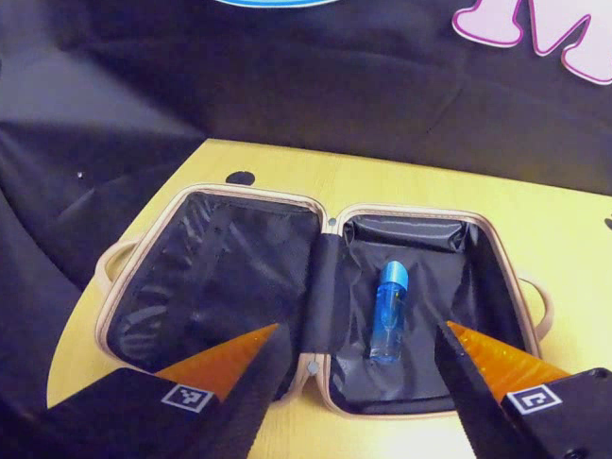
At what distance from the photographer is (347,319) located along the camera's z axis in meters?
0.33

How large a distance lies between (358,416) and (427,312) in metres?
0.17

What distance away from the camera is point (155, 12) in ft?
0.98

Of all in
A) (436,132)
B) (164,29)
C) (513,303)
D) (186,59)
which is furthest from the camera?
(436,132)

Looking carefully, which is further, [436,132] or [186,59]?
[436,132]

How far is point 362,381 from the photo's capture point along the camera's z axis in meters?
0.28

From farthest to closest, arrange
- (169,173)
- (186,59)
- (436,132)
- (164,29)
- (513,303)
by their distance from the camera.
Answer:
(169,173) > (436,132) > (186,59) > (164,29) > (513,303)

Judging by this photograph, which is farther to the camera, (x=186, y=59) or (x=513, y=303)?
(x=186, y=59)

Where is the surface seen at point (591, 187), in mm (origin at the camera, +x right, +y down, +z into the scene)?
(695, -92, 490)

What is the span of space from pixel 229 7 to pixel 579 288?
0.74m

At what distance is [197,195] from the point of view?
42.7 cm

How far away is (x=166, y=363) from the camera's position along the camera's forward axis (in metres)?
0.26

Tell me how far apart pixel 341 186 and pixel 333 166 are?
6.4cm

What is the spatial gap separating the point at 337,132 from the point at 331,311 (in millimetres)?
356

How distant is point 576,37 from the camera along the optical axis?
0.727 feet

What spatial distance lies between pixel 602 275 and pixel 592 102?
0.38 m

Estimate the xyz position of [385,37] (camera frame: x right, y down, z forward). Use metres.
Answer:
(0.097, -0.294, 0.320)

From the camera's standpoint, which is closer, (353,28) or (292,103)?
(353,28)

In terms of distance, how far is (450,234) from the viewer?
0.40m

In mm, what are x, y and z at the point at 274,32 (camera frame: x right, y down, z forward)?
(-59, -302, 334)

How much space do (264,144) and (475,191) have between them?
1.489 ft

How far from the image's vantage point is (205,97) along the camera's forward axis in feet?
1.52

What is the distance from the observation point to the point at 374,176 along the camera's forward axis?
558 mm
